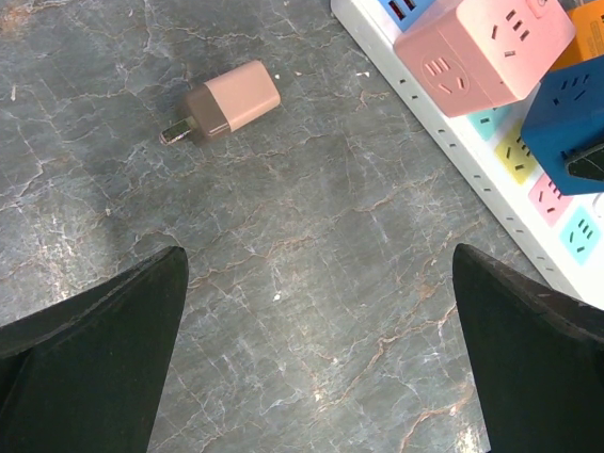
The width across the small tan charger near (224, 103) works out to 2.6 centimeters.
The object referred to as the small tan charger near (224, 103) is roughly 6.7 centimeters long.
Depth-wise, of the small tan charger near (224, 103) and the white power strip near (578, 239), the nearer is the small tan charger.
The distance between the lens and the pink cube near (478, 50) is 22.4 centimeters.
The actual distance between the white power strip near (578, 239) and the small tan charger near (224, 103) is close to 26.9 centimeters.
